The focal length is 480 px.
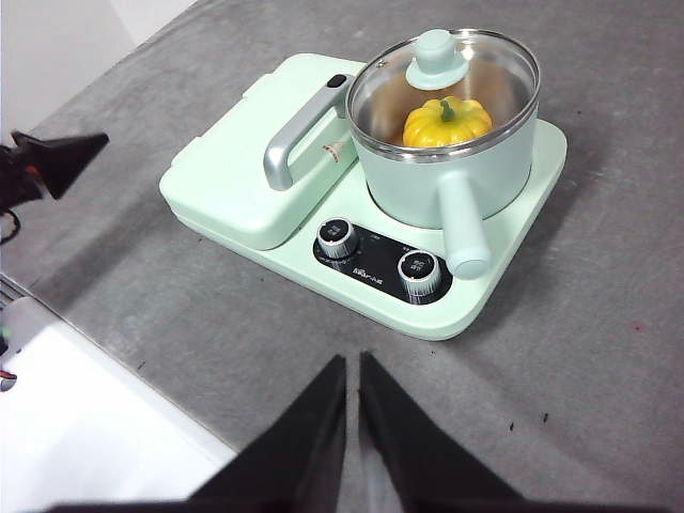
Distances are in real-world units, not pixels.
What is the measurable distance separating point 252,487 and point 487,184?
350mm

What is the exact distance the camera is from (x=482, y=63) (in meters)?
0.413

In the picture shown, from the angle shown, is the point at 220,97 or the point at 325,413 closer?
the point at 325,413

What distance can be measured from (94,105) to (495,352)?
76.8 centimetres

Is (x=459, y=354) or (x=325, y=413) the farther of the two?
(x=459, y=354)

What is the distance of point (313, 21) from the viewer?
82.1 cm

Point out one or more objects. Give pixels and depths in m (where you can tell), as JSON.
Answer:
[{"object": "steamer", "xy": [449, 176], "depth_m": 0.368}, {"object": "pumpkin", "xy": [448, 122], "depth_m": 0.428}, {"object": "glass lid", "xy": [437, 59]}]

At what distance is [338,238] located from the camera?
0.419m

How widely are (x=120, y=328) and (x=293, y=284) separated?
0.628 feet

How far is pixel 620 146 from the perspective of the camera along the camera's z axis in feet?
1.647

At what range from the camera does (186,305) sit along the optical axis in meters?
0.509

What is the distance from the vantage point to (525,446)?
1.163ft

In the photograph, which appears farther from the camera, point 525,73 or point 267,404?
point 267,404

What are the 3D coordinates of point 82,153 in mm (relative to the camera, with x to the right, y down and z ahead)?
(-280, -106, 506)

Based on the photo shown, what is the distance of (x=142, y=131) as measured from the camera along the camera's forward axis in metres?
0.733

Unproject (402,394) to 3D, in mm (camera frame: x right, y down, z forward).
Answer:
(11, 29, 99)

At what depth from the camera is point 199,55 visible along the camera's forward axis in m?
0.841

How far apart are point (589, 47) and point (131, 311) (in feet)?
2.070
